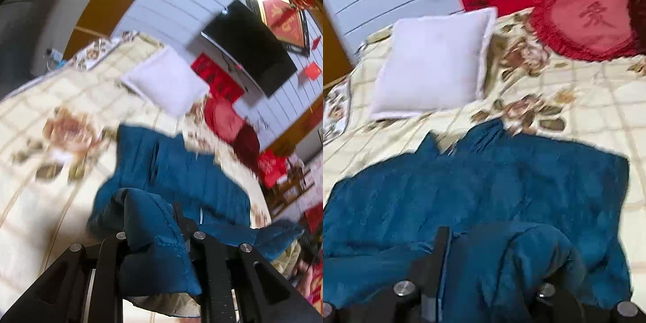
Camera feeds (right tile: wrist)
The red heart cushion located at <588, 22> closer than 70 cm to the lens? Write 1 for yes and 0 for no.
0

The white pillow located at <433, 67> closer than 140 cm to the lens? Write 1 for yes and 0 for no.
1

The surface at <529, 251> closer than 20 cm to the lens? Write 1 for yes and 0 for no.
1

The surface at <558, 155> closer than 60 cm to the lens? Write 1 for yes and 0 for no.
1

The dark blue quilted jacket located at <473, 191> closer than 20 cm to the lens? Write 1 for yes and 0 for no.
0

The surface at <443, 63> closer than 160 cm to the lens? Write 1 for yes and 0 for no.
1

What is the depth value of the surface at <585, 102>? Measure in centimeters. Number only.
58.4

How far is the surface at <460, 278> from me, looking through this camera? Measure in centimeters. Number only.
9.1

